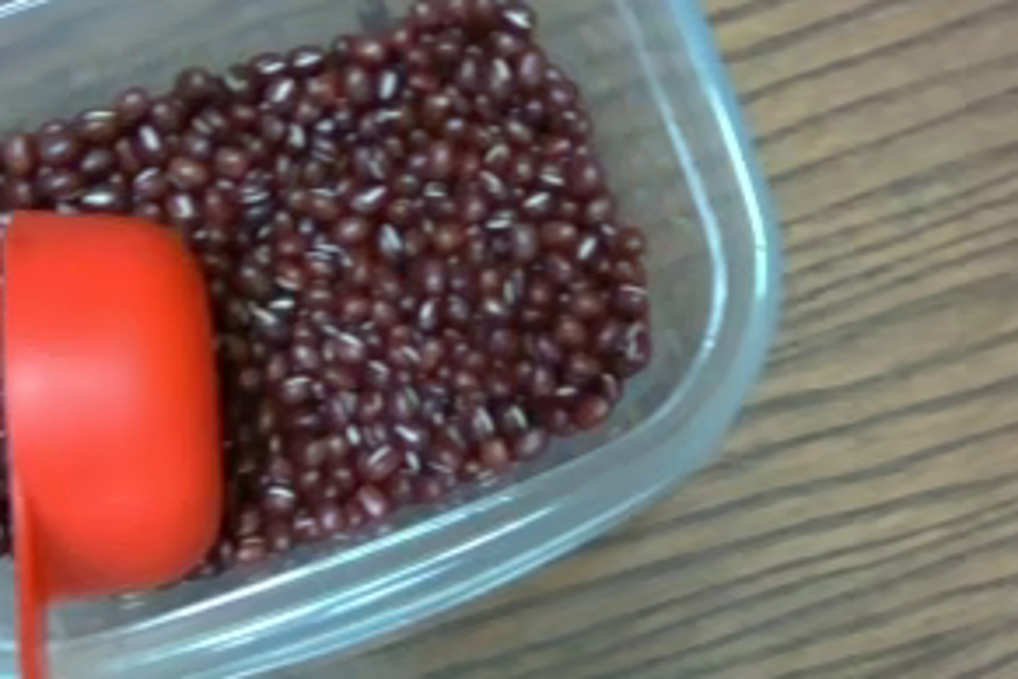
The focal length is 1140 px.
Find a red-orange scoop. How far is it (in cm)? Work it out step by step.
Position in the image: (103, 330)
Opposite edges: (11, 480), (217, 466)
Span in pixels = √((217 - 11)² + (480 - 466)²) = 206 px
True span ≈ 2.9 cm
Distance from the camera = focal length · true span / span in pixels = 1140 · 2.9 / 206 = 16.0 cm
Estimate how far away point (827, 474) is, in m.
0.253
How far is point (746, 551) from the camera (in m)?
0.250
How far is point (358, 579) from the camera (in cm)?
17.4
